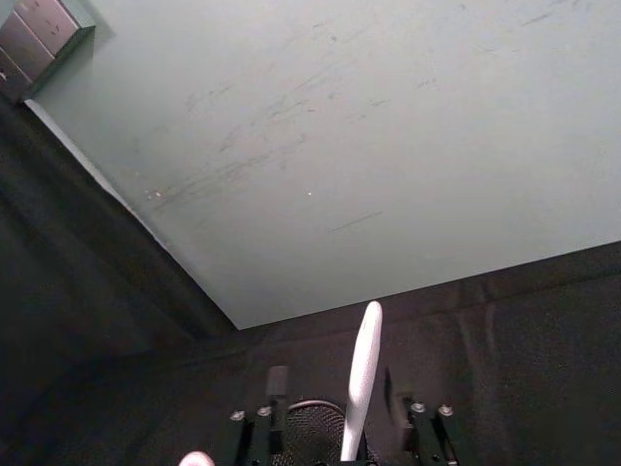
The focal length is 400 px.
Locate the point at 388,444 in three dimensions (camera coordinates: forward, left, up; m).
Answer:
(0.311, -0.062, -0.169)

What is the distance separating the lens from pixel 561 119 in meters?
0.570

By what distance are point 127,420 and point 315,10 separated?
0.641 metres

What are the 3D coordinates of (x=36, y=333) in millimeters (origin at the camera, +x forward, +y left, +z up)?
(816, 575, -211)

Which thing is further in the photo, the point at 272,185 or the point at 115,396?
the point at 272,185

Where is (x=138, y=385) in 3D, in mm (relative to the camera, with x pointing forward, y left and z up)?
(603, 266, -236)

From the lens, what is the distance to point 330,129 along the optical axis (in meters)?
0.674

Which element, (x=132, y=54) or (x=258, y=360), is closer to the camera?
(x=258, y=360)

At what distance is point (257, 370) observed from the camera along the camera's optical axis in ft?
1.520

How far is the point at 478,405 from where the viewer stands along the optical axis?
29.3 centimetres

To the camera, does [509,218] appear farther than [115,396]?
Yes

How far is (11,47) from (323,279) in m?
0.737

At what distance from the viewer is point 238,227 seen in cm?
86.2

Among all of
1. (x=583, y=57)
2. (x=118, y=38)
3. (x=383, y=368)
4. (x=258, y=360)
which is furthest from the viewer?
(x=118, y=38)

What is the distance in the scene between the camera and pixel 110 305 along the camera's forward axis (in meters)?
0.900

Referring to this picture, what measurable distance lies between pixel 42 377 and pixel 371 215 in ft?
2.499

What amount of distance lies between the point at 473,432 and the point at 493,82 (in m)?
0.483

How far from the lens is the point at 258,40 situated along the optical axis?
2.033 ft

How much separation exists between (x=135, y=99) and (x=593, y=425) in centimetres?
80.3

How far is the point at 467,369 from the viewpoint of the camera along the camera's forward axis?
1.051 feet

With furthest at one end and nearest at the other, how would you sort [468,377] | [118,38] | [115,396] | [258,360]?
1. [118,38]
2. [115,396]
3. [258,360]
4. [468,377]

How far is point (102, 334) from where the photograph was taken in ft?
2.925

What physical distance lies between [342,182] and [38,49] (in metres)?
0.587
